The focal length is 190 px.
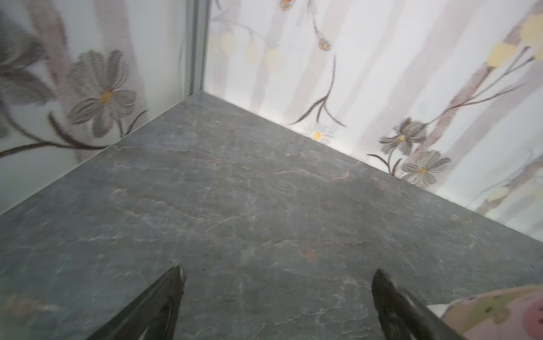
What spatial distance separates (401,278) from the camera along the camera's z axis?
0.26 meters

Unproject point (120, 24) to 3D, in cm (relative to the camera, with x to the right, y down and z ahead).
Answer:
(-20.6, -17.5, 24.7)

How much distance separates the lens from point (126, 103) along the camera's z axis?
298 millimetres

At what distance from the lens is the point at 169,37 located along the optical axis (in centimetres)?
33.4

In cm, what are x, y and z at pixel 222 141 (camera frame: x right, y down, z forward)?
(-9.6, -4.3, 32.9)

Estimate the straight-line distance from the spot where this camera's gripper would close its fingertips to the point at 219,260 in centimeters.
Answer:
12.3

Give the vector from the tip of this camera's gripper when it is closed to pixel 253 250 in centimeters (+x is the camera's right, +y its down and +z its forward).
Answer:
(-2.6, 3.6, 12.0)

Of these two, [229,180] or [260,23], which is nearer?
[229,180]

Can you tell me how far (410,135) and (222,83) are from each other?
458 mm

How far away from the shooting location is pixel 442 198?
46.4 centimetres

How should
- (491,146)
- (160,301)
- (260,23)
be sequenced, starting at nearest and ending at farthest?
(160,301), (260,23), (491,146)

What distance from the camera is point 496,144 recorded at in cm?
43.1

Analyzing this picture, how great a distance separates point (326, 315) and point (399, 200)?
0.964 ft

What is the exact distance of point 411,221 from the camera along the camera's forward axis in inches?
14.05

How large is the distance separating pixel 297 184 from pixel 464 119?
15.99 inches

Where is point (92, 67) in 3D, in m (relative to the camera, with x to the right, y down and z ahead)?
(-0.229, -0.116, 0.235)

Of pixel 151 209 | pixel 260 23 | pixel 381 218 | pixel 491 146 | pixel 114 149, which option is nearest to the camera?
pixel 151 209

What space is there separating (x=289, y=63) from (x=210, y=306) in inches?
16.15

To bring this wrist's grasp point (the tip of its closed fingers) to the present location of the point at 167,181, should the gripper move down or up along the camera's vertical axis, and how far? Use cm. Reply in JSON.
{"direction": "up", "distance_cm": 3.5}

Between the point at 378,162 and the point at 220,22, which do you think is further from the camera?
the point at 378,162

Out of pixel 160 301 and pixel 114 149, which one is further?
pixel 114 149

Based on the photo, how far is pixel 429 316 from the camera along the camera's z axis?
0.07 metres

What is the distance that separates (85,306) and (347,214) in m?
0.31

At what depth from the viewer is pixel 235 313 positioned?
0.17 meters

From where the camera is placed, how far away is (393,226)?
12.90 inches

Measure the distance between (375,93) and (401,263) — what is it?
1.036 ft

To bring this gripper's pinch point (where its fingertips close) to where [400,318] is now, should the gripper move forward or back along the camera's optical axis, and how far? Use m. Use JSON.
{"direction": "back", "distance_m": 0.021}
